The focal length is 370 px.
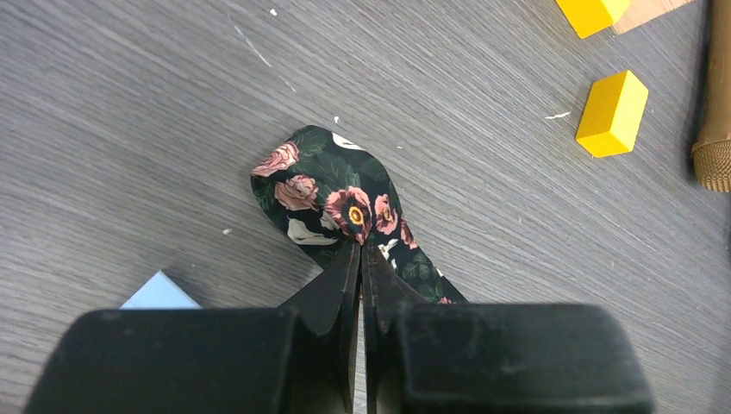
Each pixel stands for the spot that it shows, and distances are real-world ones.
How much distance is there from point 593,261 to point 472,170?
0.119 meters

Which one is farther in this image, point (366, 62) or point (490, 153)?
point (490, 153)

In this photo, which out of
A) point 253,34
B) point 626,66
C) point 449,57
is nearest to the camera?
point 253,34

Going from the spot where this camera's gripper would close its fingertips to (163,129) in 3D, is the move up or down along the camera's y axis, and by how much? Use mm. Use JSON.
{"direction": "up", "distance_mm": 50}

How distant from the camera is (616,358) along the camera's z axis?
0.031 meters

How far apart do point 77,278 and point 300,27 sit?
0.459 feet

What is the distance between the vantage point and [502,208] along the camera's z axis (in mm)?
222

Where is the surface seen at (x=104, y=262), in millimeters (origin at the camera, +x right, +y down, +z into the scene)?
(-97, 20, 137)

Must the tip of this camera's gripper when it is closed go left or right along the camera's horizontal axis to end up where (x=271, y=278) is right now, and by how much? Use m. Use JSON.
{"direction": "left", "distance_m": 0.038}

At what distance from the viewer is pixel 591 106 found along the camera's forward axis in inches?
10.03

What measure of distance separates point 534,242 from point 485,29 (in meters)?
0.135

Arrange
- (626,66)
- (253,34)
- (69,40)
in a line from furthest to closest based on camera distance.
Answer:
1. (626,66)
2. (253,34)
3. (69,40)

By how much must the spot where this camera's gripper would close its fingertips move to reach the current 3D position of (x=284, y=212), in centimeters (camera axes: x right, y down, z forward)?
(-3.0, -1.6, 0.4)

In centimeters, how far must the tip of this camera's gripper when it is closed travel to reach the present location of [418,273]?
3.7

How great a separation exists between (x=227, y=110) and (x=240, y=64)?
2.2 centimetres

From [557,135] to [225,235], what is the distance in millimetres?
216

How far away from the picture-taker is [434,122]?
0.205m

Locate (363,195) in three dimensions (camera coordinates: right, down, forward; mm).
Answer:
(-1, -5, 143)

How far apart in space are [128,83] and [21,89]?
3.3 centimetres

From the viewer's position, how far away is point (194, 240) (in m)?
0.151

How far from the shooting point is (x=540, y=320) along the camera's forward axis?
33 millimetres

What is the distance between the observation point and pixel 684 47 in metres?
0.320

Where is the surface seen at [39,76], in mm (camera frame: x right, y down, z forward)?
(-117, -47, 133)

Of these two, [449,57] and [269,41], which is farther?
[449,57]

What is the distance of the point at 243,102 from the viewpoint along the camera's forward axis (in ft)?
0.533

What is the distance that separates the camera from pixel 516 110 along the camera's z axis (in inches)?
9.14

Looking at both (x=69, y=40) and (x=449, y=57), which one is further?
(x=449, y=57)
